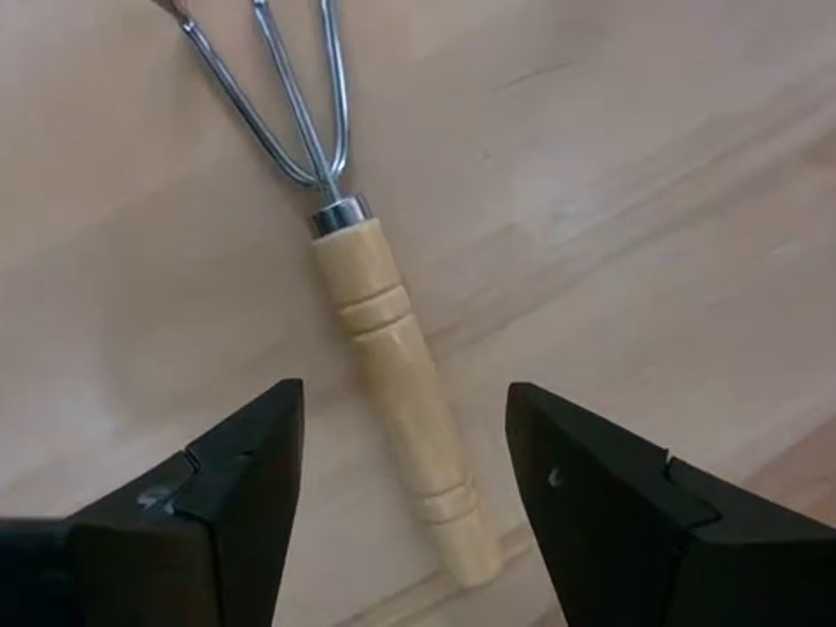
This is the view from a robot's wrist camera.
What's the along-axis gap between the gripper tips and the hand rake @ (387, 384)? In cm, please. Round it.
approximately 3 centimeters
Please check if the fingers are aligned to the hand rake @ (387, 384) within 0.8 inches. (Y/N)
Y
